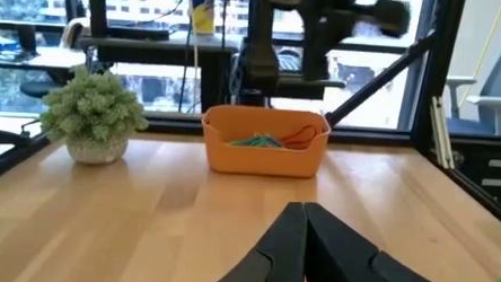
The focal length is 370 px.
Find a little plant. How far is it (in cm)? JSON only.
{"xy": [94, 114], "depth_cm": 52.3}
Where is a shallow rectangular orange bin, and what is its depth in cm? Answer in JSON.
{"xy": [235, 123], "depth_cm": 68.3}
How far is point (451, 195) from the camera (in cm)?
56.4
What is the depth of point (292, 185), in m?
0.56
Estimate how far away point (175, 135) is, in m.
0.74
